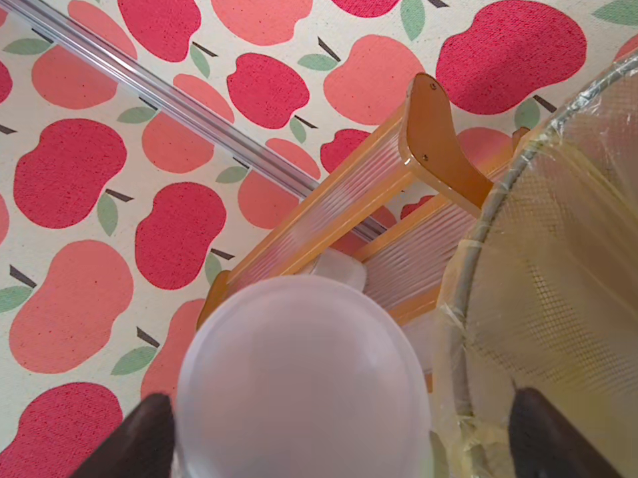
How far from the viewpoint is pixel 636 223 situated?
26.9cm

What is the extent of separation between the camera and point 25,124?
753mm

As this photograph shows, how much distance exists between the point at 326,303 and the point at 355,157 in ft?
1.265

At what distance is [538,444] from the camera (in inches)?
3.65

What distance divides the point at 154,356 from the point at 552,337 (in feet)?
2.211

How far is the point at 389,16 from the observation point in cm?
52.6

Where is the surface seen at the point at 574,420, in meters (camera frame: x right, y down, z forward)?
(0.137, 0.088, 0.252)

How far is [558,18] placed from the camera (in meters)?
0.444

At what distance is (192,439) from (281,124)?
756 millimetres

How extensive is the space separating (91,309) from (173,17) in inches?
17.99

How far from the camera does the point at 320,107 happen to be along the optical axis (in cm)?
72.4

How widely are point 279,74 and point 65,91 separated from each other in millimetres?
403

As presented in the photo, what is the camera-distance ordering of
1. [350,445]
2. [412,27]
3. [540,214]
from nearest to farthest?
[350,445] → [540,214] → [412,27]

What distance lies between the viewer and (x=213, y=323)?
9.2cm

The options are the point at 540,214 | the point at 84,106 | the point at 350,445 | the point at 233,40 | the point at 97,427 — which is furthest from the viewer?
the point at 84,106

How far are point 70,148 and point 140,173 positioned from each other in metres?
0.119

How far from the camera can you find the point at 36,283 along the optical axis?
73.0 cm

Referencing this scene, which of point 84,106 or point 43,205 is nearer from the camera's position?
point 43,205

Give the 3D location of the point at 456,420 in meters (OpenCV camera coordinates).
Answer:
(0.065, 0.077, 0.223)

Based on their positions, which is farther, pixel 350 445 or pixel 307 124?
pixel 307 124

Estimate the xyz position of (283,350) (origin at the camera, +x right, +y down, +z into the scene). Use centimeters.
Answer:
(-0.7, 2.0, 9.4)

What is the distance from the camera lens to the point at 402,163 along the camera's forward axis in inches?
13.30

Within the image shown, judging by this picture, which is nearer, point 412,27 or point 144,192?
point 412,27
